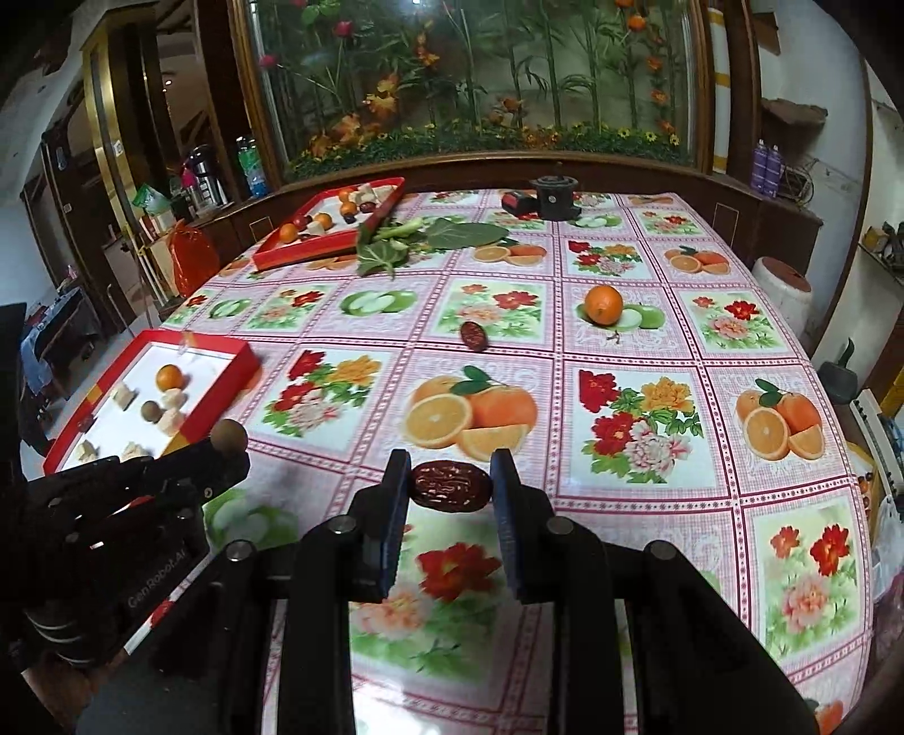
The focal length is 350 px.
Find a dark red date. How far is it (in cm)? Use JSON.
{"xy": [449, 485], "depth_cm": 10.7}
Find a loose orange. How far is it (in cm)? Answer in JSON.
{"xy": [602, 305], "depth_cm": 26.5}
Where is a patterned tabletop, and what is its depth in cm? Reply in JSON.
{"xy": [620, 350], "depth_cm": 25.7}
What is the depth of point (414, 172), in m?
1.14
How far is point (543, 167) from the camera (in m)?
1.04
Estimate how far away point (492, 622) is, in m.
0.14
